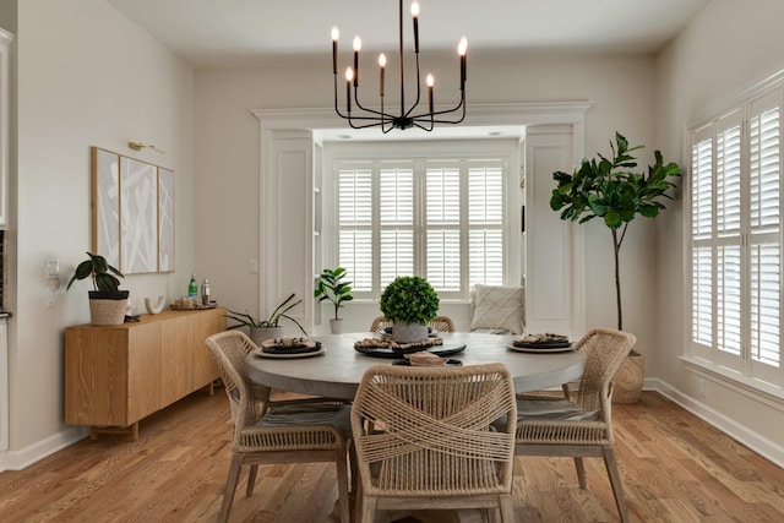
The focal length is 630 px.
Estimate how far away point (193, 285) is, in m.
5.209
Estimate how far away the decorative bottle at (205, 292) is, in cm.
523.8
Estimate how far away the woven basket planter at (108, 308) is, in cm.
378.3
